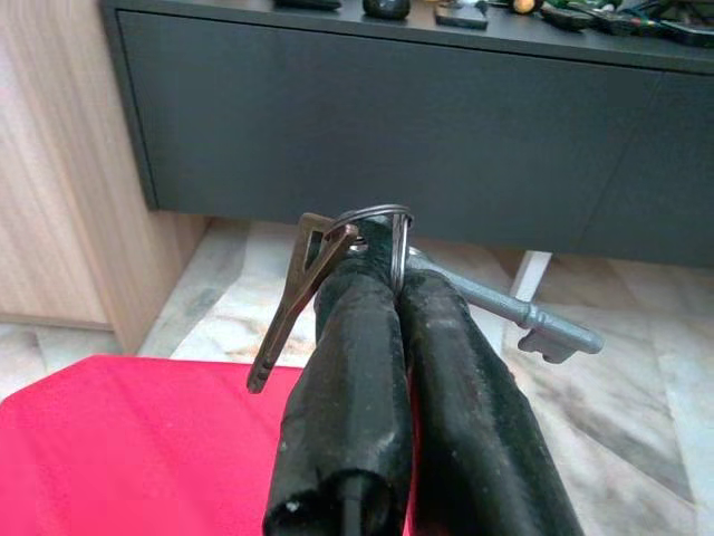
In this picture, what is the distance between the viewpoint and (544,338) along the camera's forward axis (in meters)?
0.120

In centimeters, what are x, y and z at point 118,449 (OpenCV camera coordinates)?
(-12.7, 9.9, 23.9)

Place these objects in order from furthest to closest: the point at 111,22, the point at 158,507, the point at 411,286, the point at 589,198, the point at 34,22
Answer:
the point at 589,198, the point at 111,22, the point at 34,22, the point at 158,507, the point at 411,286

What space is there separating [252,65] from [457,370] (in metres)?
0.677

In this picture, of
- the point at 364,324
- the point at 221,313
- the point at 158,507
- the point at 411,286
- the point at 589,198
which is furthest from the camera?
the point at 221,313

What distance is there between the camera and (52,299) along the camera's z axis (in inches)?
28.74

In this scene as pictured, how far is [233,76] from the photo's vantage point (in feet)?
2.150

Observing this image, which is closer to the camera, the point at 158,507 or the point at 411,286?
the point at 411,286

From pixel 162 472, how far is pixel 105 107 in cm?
60.0

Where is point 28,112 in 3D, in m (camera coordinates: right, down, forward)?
(-0.386, -0.179, 0.527)

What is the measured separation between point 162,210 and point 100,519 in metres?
0.674

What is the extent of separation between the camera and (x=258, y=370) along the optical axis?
13.0 cm

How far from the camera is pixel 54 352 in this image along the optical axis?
81.5cm

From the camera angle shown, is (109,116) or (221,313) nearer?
(109,116)

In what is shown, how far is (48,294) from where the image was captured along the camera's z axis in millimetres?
723

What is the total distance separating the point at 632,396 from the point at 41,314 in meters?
1.083

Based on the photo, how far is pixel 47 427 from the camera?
24.6 cm

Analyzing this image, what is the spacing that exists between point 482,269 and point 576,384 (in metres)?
0.351

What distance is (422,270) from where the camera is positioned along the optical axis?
97 millimetres

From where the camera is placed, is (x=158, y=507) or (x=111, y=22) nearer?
(x=158, y=507)

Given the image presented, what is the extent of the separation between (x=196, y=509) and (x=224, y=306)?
75.5 centimetres

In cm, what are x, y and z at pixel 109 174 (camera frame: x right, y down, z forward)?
(-37.6, -13.7, 68.2)

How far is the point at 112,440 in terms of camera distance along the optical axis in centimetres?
24.3
